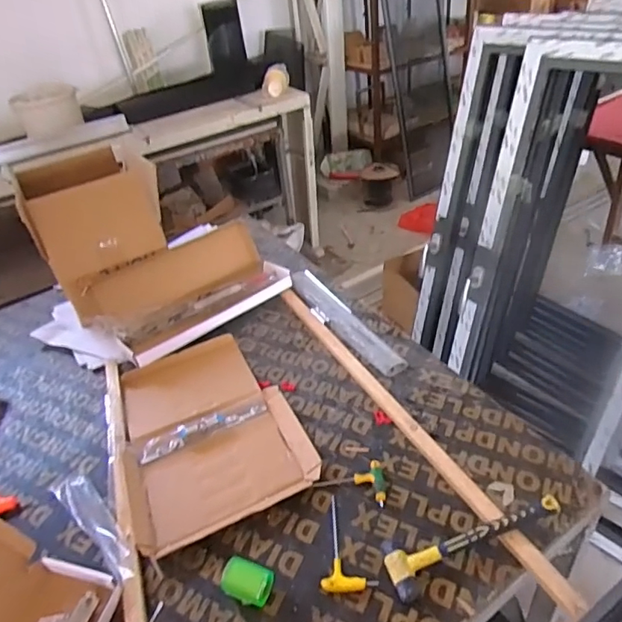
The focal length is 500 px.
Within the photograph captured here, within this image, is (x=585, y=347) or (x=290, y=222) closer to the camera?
(x=585, y=347)

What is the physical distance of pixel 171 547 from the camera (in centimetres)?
77.2

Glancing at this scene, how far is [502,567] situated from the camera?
70.3 cm

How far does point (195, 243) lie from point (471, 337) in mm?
952

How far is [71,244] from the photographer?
1.134 metres

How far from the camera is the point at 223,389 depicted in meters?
1.008

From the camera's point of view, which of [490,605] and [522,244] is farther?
[522,244]

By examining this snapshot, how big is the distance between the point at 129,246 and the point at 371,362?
0.622 meters

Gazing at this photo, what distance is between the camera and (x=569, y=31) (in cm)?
127.4

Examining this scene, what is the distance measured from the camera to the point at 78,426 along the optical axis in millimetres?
1022

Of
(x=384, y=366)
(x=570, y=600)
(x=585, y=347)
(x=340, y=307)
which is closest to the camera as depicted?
(x=570, y=600)

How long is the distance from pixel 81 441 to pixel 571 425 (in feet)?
5.569

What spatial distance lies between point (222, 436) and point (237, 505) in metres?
0.154

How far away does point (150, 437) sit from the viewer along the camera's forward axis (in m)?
0.925

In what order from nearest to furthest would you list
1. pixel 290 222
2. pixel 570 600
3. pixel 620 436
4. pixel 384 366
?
pixel 570 600 → pixel 384 366 → pixel 620 436 → pixel 290 222

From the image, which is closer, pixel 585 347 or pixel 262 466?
pixel 262 466

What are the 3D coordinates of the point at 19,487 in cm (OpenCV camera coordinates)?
(-52.7, 31.9, 91.9)

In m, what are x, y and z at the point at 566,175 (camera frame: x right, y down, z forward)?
(0.921, -0.488, 1.784)

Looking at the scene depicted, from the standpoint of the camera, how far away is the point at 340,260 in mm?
2800

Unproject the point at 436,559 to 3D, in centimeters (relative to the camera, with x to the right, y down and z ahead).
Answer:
(17.5, 34.7, 70.8)

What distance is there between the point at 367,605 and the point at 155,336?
0.726 m

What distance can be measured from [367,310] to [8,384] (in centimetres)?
84.4

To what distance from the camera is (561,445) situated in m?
1.842
